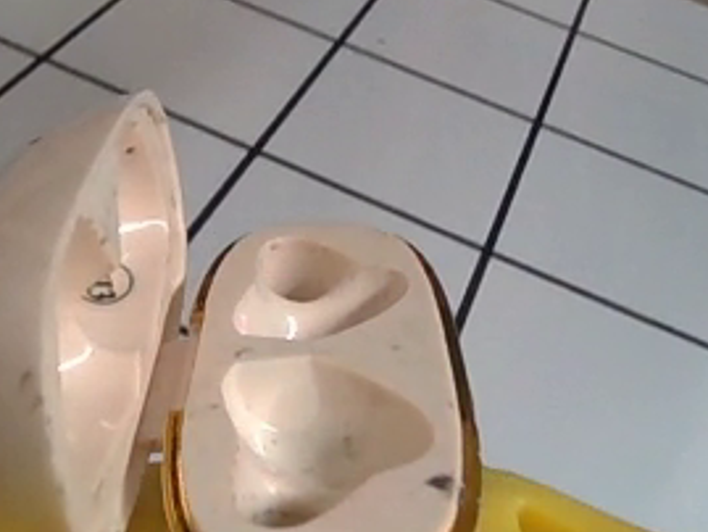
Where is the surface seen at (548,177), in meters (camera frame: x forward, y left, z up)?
(0.453, -0.083, 0.039)

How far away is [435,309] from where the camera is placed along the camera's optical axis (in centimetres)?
9.2

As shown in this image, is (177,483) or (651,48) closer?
(177,483)

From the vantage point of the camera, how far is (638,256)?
0.430 m

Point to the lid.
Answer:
[75,333]

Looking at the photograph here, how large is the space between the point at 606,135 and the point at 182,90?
0.197 meters

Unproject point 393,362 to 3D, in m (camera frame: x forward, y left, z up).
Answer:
(0.084, -0.003, -0.007)

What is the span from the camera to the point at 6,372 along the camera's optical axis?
0.203 ft

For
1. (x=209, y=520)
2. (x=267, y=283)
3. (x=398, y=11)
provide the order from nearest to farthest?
(x=209, y=520) → (x=267, y=283) → (x=398, y=11)

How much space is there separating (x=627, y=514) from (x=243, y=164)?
18.8 cm

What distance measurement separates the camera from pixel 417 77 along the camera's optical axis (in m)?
0.483

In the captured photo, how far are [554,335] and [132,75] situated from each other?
0.202 metres

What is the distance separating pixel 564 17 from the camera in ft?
1.845

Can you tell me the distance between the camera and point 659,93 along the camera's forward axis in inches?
20.75

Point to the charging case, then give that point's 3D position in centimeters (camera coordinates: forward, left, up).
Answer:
[311,491], at (7.9, 0.3, -1.6)

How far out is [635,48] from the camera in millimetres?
556

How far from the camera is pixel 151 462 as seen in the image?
0.081 metres

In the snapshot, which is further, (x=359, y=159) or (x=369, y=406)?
(x=359, y=159)
